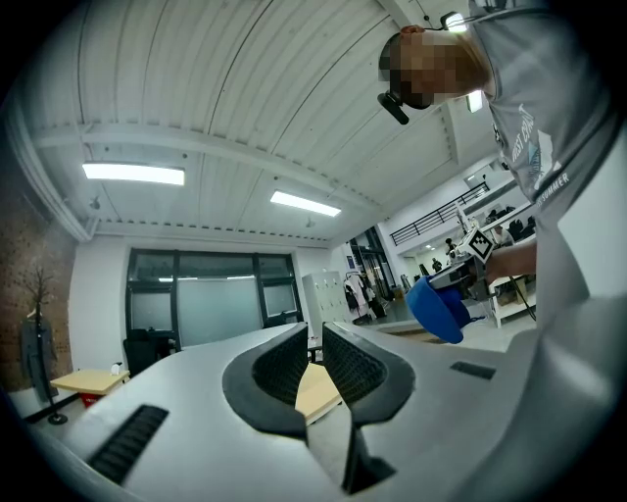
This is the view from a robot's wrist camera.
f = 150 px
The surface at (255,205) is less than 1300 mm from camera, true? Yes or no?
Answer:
No
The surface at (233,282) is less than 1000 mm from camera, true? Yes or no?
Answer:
No
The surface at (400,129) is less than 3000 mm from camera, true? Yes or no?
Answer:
Yes
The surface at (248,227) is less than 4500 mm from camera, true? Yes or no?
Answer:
Yes
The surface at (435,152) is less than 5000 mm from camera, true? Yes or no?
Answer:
Yes
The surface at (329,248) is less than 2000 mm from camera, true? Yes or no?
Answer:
No
